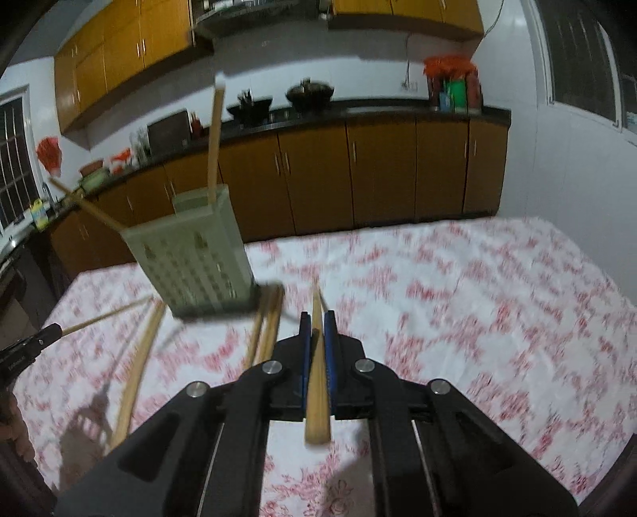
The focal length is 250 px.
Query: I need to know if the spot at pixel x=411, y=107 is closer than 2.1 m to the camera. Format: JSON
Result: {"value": true}
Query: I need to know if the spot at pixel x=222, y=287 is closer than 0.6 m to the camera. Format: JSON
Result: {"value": true}
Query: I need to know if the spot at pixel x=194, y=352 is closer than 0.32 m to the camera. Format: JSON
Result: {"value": true}
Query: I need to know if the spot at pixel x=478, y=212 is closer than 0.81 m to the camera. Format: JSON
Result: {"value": false}
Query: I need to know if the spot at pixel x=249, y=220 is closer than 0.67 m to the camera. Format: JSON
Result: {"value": false}
